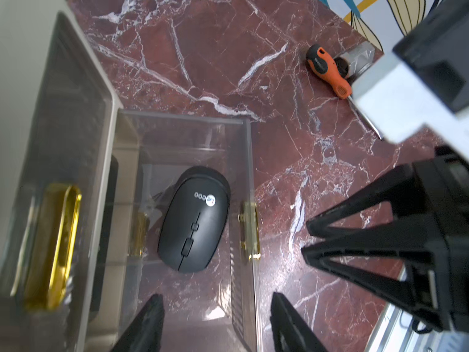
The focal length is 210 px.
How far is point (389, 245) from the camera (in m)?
0.11
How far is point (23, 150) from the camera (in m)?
0.08
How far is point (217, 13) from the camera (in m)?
0.37
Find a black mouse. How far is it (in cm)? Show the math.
Pixel: (195, 220)
Opposite edges: (167, 210), (223, 229)
Span in pixels = √((223 - 167)² + (229 - 210)²) = 59 px
Physical span ≈ 5.5 cm
Depth = focal length · physical span / span in pixels = 210 · 5.5 / 59 = 19.6 cm
